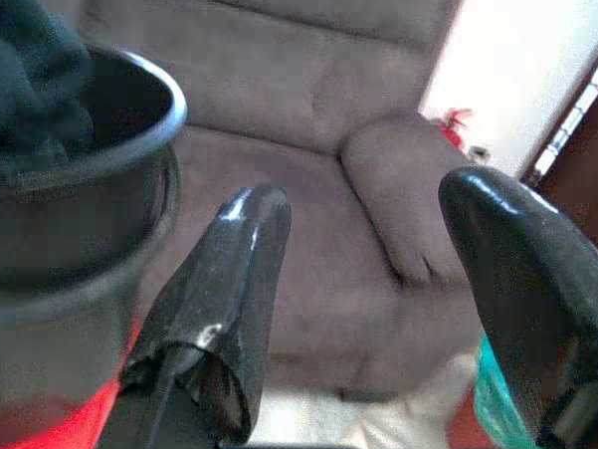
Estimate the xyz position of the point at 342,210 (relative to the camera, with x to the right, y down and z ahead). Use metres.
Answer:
(0.094, -0.032, 0.866)

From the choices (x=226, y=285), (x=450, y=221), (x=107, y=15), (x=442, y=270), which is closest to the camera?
(x=226, y=285)

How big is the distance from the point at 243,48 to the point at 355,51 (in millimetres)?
269

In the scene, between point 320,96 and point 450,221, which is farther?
point 320,96

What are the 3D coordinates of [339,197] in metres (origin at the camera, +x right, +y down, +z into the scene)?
(0.092, -0.062, 0.904)

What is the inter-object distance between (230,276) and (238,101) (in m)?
0.941

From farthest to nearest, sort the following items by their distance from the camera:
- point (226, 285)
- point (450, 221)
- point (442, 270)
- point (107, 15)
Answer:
point (107, 15), point (442, 270), point (450, 221), point (226, 285)

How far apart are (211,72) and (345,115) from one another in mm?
349

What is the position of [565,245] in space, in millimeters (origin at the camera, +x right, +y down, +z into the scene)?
(42, 3, 62)

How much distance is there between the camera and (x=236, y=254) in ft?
0.223

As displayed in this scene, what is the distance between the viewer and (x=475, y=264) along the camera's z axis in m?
0.085

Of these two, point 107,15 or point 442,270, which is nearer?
point 442,270

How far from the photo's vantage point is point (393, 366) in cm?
83.5

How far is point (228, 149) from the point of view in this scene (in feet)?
3.032

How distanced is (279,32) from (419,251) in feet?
1.915

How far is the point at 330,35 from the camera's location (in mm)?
920

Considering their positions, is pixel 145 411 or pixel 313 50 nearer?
pixel 145 411

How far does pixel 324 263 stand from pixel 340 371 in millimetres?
284

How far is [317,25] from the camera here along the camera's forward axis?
0.910 m

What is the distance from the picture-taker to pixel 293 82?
3.135 ft

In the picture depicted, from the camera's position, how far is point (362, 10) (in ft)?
2.963

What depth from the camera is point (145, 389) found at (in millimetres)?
73

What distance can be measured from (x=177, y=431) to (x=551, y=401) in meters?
0.064
